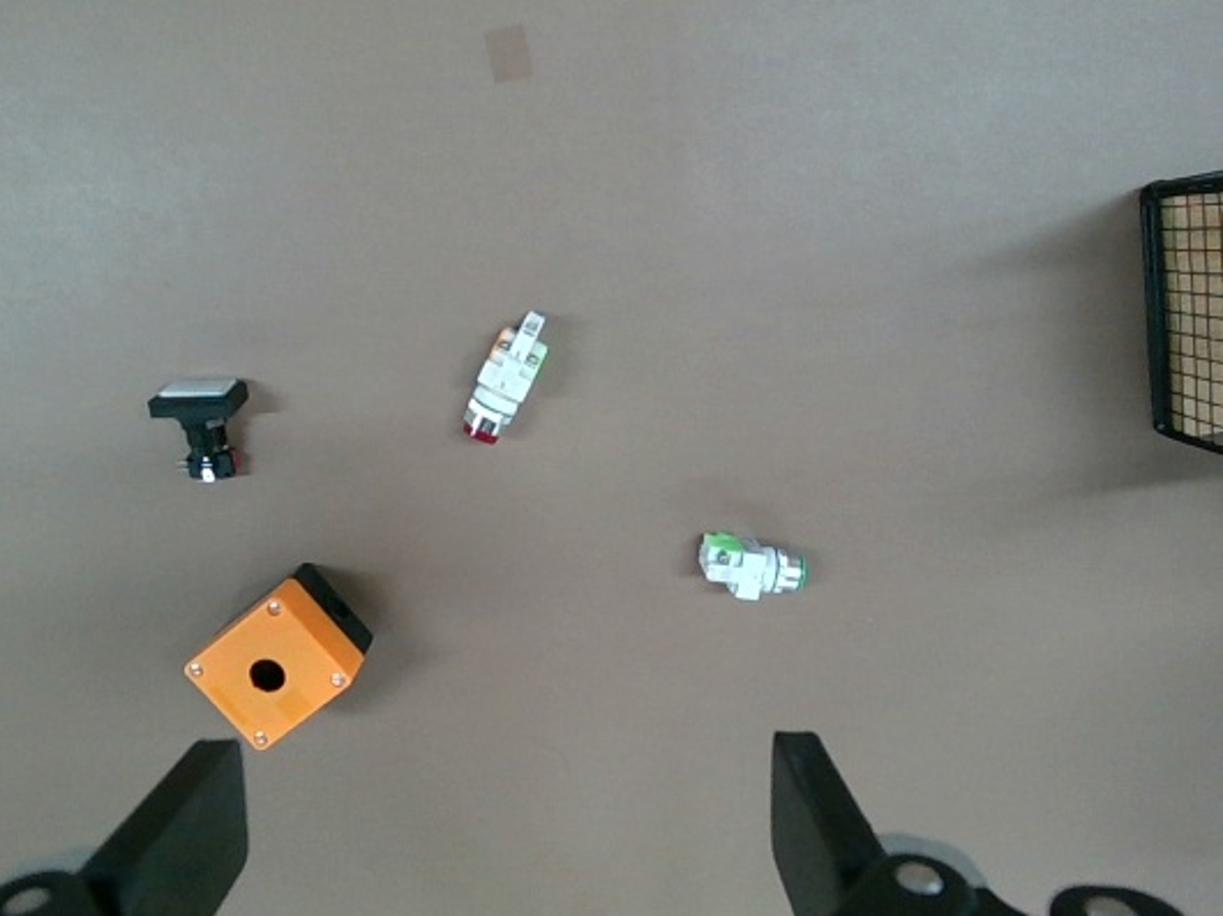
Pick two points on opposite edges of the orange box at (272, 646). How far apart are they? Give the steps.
True size ≈ 7.1 cm
Edges: (245, 614), (321, 704)
Size in the image = sqrt((321 - 245)^2 + (704 - 614)^2) = 118 px
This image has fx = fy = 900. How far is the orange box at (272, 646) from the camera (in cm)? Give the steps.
Depth = focal length * true size / size in the image = 900 * 7.1 / 118 = 54.2 cm
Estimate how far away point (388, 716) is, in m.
0.609
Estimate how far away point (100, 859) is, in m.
0.116
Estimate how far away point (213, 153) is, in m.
0.538
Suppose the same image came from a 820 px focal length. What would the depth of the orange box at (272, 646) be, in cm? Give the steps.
Depth = focal length * true size / size in the image = 820 * 7.1 / 118 = 49.3 cm
